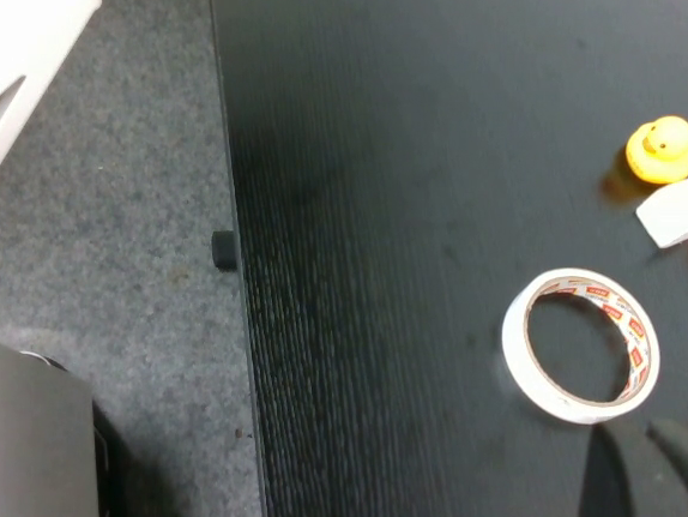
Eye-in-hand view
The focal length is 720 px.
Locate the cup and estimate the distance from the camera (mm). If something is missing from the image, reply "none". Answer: none
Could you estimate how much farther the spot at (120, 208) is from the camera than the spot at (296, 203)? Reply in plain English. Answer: The spot at (120, 208) sits 712mm further back.
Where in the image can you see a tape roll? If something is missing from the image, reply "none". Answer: (580, 346)
